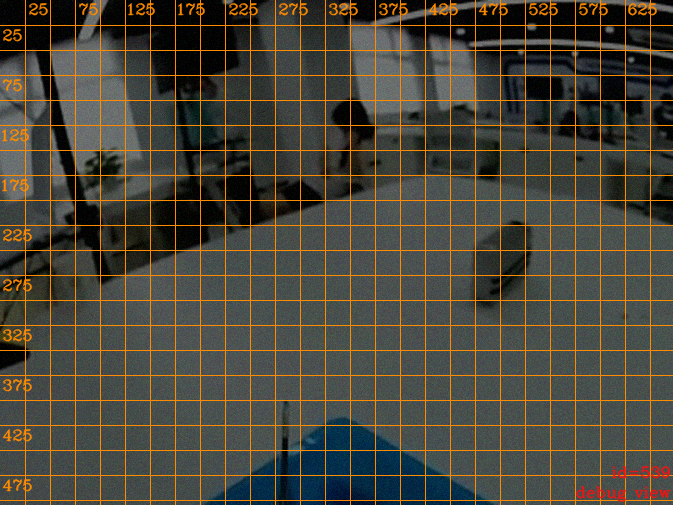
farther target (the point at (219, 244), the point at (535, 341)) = the point at (219, 244)
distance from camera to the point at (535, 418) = 0.25 meters
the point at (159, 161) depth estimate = 3.95 meters
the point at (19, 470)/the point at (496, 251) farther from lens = the point at (496, 251)
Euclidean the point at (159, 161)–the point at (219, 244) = 3.78 meters
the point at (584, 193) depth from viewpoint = 2.13 meters
